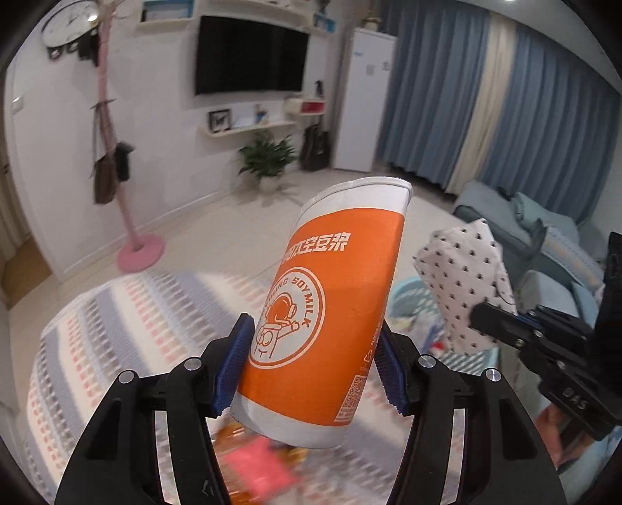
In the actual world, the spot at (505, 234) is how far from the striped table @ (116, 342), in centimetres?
190.5 cm
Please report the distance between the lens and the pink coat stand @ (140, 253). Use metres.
1.265 m
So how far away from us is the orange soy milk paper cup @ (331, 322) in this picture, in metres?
0.079 m
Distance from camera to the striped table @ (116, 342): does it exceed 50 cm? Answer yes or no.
No
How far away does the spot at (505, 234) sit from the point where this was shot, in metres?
1.244 m
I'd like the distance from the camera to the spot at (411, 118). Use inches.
86.2 in
